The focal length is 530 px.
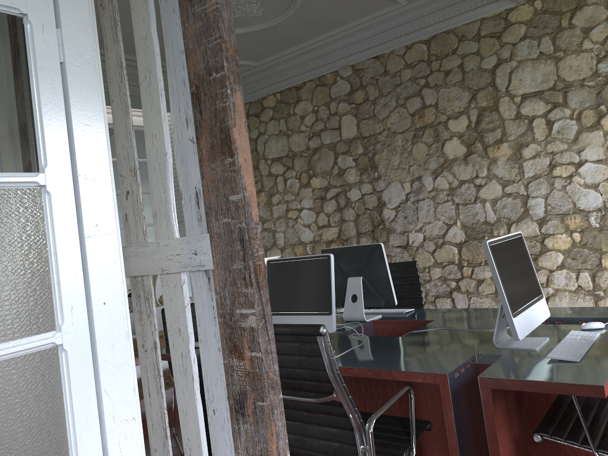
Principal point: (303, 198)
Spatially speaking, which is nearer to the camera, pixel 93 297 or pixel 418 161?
pixel 93 297

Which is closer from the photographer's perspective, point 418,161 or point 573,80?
point 573,80

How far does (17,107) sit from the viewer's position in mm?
1421

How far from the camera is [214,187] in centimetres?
170

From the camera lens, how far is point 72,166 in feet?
4.97

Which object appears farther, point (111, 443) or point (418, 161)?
point (418, 161)

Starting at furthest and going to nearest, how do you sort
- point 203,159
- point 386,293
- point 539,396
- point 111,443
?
point 386,293, point 539,396, point 203,159, point 111,443

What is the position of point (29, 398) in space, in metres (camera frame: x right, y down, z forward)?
(-0.70, 0.51, 1.34)

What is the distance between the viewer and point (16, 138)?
4.62 ft

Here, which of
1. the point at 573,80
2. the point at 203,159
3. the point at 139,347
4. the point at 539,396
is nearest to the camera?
the point at 203,159

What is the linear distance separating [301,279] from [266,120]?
280 centimetres

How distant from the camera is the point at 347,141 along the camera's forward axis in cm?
483

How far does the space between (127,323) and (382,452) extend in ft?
3.87

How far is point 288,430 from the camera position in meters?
2.14

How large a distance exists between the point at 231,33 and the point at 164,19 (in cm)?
31

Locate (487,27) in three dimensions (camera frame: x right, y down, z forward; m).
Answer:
(1.39, -1.30, 3.98)

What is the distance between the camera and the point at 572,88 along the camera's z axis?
143 inches

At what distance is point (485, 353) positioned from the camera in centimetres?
226

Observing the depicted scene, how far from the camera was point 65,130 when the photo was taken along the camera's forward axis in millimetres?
1501

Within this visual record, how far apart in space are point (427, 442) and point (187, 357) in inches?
62.2

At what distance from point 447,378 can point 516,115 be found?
2.47m

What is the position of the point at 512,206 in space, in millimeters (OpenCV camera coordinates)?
(1555, 58, 3917)

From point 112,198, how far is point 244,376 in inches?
26.9
